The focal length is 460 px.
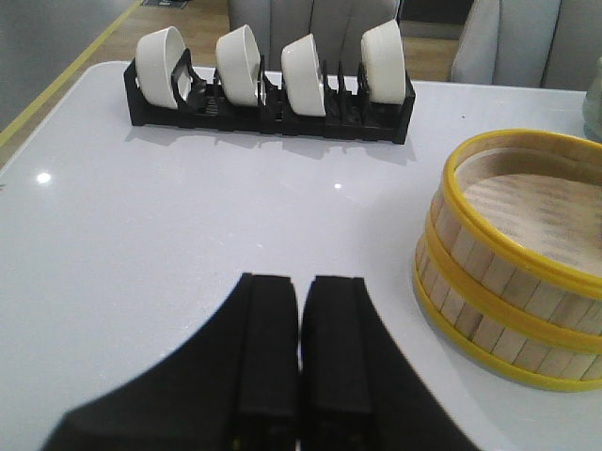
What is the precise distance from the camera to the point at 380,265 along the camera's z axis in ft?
1.607

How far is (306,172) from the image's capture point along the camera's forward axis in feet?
2.018

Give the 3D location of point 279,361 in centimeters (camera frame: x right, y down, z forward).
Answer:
(-0.4, 2.8, 8.4)

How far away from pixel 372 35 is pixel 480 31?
42.5 centimetres

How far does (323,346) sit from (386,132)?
618 millimetres

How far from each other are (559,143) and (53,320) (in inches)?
19.84

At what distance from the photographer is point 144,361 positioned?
1.268 ft

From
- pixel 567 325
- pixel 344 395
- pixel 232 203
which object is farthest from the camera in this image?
pixel 232 203

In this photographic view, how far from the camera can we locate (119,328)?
0.408 metres

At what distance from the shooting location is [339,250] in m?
0.503

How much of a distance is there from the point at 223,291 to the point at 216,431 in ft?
1.298

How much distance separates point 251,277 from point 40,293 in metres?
0.399

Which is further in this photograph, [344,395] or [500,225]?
[500,225]

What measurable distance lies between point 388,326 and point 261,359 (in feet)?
1.204

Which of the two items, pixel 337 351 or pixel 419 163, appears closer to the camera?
pixel 337 351

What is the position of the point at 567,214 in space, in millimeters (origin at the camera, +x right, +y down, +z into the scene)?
(245, 9, 428)

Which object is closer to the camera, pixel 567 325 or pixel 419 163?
pixel 567 325

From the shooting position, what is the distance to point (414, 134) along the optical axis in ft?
2.334

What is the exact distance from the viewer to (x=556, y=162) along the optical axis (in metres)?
0.470

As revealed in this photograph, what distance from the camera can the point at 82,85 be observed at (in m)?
0.759

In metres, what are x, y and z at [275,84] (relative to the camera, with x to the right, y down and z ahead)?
(-0.047, -0.211, 0.806)

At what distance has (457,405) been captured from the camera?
0.375 metres

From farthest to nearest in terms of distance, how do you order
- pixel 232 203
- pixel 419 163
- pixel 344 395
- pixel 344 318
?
pixel 419 163
pixel 232 203
pixel 344 318
pixel 344 395
